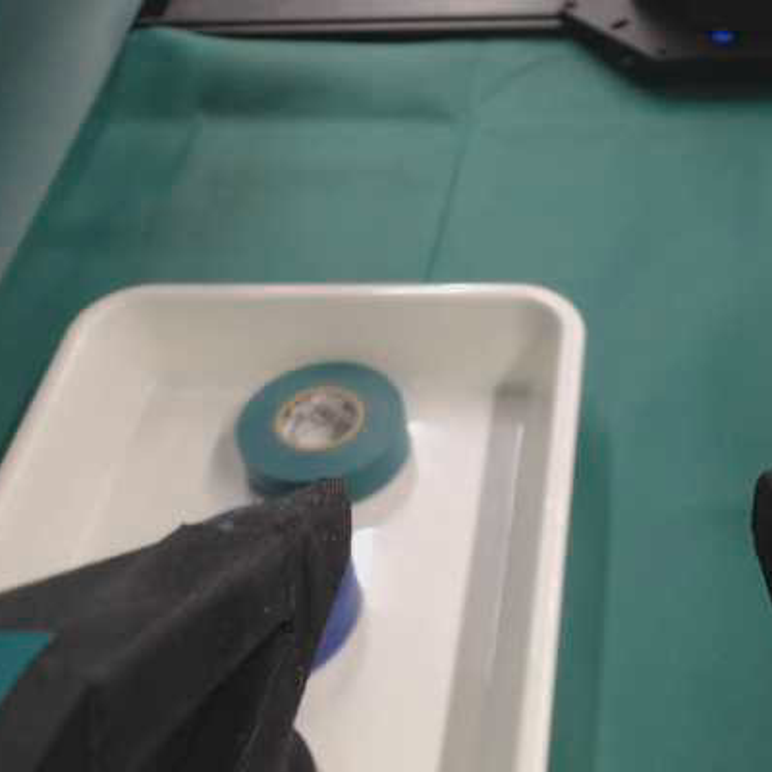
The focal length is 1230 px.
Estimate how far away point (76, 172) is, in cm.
68.6
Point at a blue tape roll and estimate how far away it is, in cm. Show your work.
Pixel: (325, 419)
Edges: (238, 432), (406, 432)
Apparent size = 406 - 238 = 168 px
True size ≈ 6.9 cm
Distance = focal length * true size / apparent size = 1230 * 6.9 / 168 = 50.5 cm
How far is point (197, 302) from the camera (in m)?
0.53
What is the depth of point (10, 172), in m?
0.63
